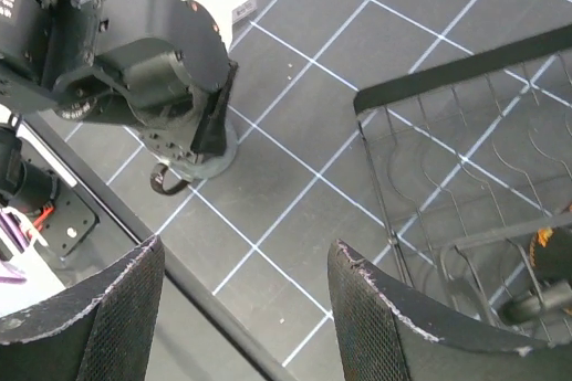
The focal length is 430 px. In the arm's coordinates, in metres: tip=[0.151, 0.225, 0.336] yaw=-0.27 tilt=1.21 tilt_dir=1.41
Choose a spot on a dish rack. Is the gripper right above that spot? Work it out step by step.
Dish rack: pixel (486, 141)
Going straight down, the gripper lands at: (339, 308)
Gap right in the picture ≈ 0.162 m
Gap up in the picture ≈ 0.167 m
Picture right, in the arm's axes = (cos(yaw), sin(yaw)) = (cos(-0.27), sin(-0.27)) = (0.964, -0.267)
Picture up, in the arm's axes = (-sin(yaw), cos(yaw)) = (0.267, 0.964)
Move = gap right · picture right + gap up · picture up = 0.162 · (0.964, -0.267) + 0.167 · (0.267, 0.964) = (0.201, 0.118) m
Goal = tip + move = (0.151, 0.225) + (0.201, 0.118) = (0.352, 0.343) m
Distance to move = √(0.201² + 0.118²) = 0.233 m
Lined up (within 0.02 m)? 0.233 ≥ 0.02, so no
